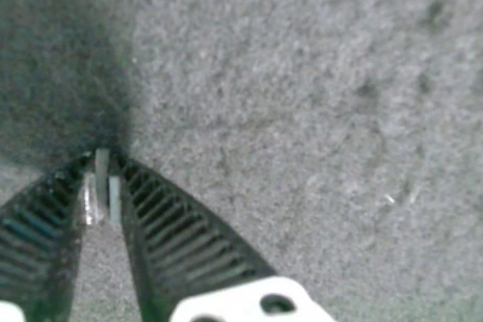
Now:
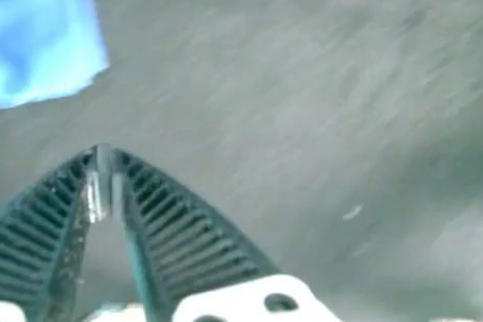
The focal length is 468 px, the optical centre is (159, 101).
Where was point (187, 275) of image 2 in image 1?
moved
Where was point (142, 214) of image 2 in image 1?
on the gripper
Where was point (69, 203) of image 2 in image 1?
on the gripper
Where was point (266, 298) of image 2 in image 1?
on the gripper
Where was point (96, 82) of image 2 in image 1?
out of view
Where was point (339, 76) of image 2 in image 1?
hidden
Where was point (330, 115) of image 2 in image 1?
hidden
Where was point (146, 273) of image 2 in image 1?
on the gripper
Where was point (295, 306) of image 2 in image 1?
on the gripper
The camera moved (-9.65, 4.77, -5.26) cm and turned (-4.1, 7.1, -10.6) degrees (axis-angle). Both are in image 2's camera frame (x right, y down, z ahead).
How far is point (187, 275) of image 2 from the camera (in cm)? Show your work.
Same point in image 1: it moved, so can't triangulate
Depth by eye ≈ 8.5 cm
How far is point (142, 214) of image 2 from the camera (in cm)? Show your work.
Same point in image 1: it moves with the camera, so can't triangulate
Depth by eye ≈ 10.1 cm
